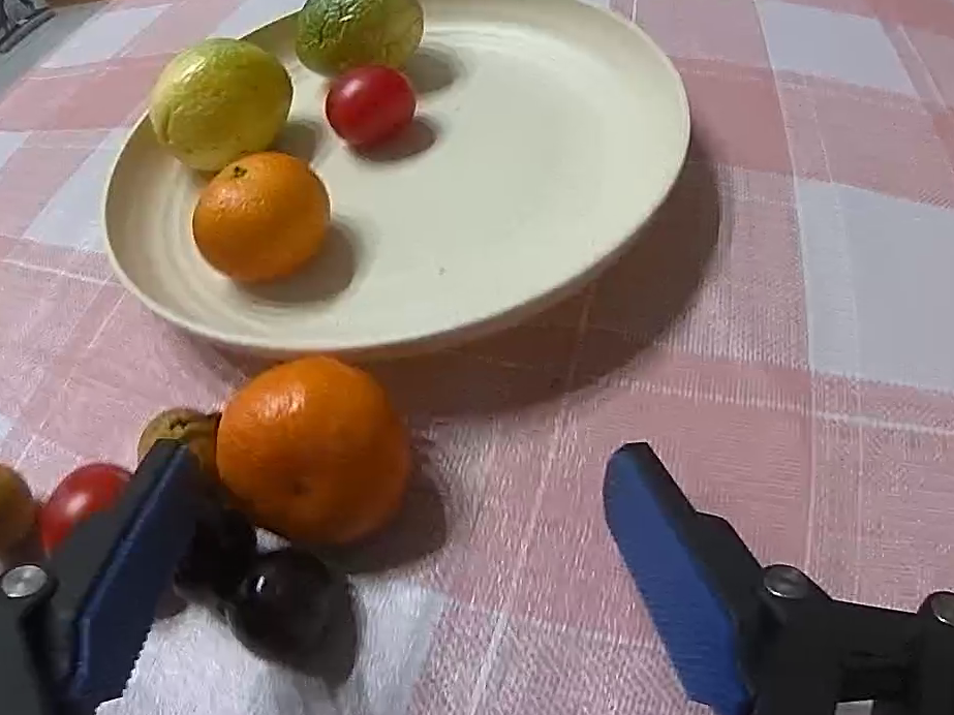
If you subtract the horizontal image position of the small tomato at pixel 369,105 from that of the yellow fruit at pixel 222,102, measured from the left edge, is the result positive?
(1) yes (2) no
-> (2)
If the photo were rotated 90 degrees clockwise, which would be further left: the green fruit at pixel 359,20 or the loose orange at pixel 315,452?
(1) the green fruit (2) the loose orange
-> (2)
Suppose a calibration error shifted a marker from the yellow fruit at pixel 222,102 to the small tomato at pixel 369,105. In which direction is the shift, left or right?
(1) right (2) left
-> (1)
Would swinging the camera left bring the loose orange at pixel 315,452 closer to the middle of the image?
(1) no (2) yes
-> (2)
